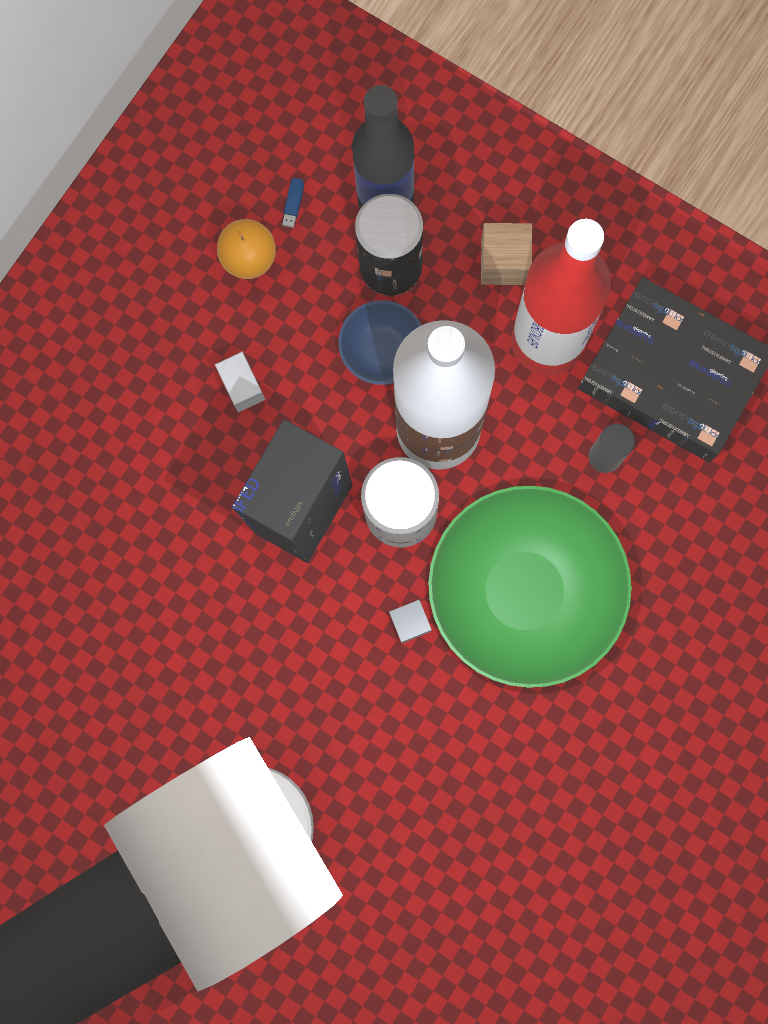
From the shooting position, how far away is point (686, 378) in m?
1.297

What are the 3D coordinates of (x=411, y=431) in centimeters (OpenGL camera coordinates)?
(2.6, 7.5, -119.9)

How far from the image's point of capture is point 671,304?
1309mm

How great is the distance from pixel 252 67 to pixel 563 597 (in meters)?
0.667

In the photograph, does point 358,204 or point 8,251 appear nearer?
point 358,204

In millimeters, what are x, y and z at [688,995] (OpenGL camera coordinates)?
(296, -470, -1248)

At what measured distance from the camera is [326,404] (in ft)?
4.416

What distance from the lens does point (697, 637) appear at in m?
1.301

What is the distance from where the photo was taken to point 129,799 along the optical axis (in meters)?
1.289

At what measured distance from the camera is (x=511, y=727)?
4.236ft

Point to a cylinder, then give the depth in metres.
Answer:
(611,448), 1.249 metres

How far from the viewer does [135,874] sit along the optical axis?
684 millimetres

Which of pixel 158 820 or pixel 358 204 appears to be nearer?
pixel 158 820

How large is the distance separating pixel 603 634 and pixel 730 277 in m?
0.407

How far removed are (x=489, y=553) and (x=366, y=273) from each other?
1.030 ft

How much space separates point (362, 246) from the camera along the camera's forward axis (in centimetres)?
124.9

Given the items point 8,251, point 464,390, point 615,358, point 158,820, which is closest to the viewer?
point 158,820

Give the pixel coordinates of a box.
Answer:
[294, 491]

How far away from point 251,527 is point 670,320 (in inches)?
18.61
